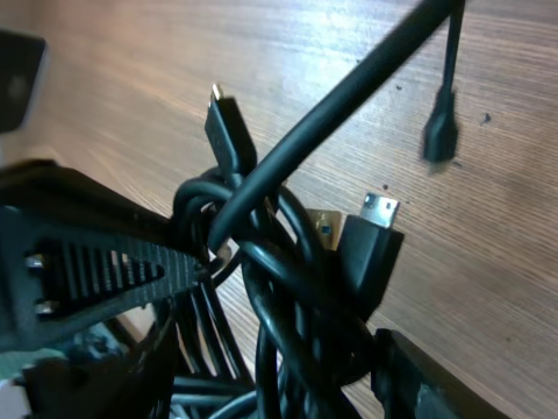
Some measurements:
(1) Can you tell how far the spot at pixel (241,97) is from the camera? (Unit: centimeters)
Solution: 40.0 cm
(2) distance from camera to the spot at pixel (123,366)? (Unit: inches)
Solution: 2.8 in
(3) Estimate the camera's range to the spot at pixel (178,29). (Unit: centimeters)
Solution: 45.8 cm
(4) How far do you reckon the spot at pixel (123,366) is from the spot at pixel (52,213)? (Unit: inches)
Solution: 3.7 in
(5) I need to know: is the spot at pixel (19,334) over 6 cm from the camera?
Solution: yep
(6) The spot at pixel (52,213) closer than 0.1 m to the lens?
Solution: nope
